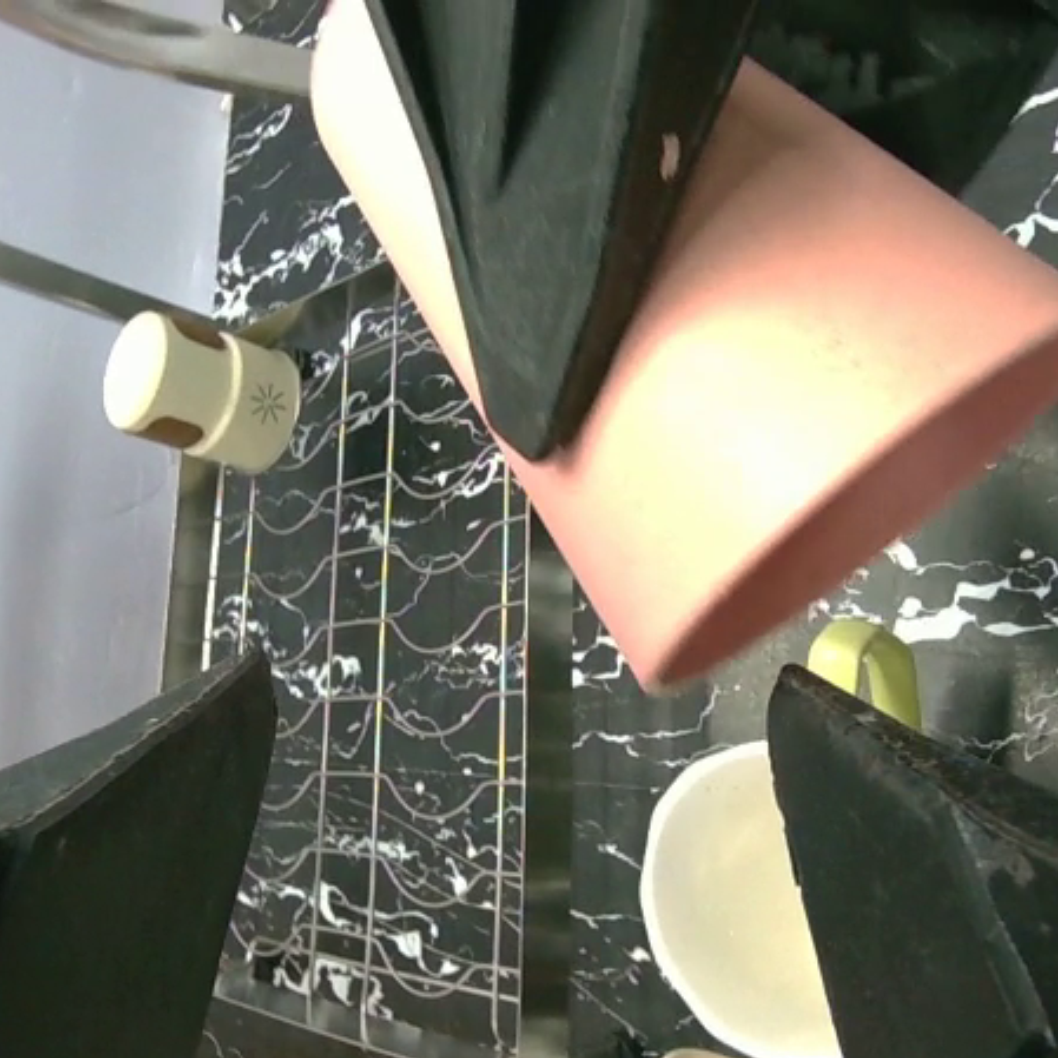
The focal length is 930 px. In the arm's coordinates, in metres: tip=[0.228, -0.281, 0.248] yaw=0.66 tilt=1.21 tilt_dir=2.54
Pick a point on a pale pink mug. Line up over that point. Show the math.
Pale pink mug: at (840, 342)
Where the gripper would land: (937, 742)
Offset right in the picture ≈ 0.063 m (measured parallel to the ground, though from here the point appears left of the landing spot)
Offset up in the picture ≈ 0.034 m
Picture right, in the arm's axes = (cos(yaw), sin(yaw)) = (cos(0.66), sin(0.66)) = (0.790, 0.613)
Picture up, in the arm's axes = (-sin(yaw), cos(yaw)) = (-0.613, 0.790)
Move = offset right × picture right + offset up × picture up = 0.063 × (0.790, 0.613) + 0.034 × (-0.613, 0.790) = (0.029, 0.065) m
New position = tip + move = (0.228, -0.281) + (0.029, 0.065) = (0.257, -0.216) m
Distance to move = √(0.029² + 0.065²) = 0.071 m
Lined up already (within 0.02 m)? 0.071 ≥ 0.02, so no
